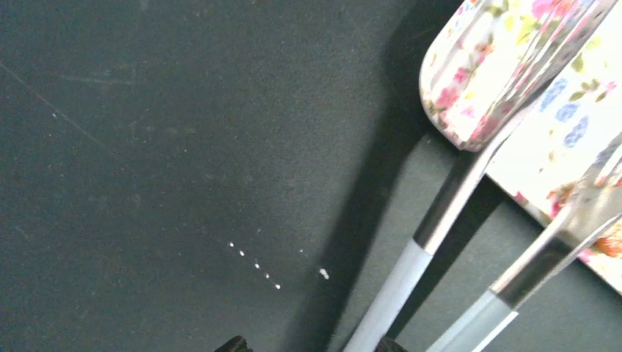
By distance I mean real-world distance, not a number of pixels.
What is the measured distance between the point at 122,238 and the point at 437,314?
0.140m

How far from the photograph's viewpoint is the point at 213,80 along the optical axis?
0.413 ft

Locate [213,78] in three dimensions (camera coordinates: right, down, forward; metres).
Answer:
(-0.039, -0.040, 0.126)

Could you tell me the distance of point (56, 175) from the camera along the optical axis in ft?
0.407

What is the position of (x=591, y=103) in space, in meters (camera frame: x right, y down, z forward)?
(0.121, -0.032, 0.137)

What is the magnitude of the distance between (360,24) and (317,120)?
1.67 inches

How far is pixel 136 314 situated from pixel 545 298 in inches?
7.21

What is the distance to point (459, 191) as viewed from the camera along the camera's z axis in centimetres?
11.0

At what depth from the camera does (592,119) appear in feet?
0.452

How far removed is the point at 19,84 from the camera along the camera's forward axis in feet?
0.393

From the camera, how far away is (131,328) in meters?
0.133

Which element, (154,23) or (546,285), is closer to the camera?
(154,23)

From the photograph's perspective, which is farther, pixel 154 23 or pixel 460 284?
pixel 460 284

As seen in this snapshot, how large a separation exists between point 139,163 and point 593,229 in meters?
0.163

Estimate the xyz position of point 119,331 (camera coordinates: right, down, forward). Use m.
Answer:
(-0.081, 0.064, 0.132)

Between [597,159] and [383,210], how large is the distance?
0.094 m

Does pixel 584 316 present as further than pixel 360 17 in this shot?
Yes

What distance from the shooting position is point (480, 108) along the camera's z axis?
13.3cm

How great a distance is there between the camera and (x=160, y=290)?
0.132 m

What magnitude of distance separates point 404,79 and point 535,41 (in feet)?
0.183

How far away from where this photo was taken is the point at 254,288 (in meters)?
0.135
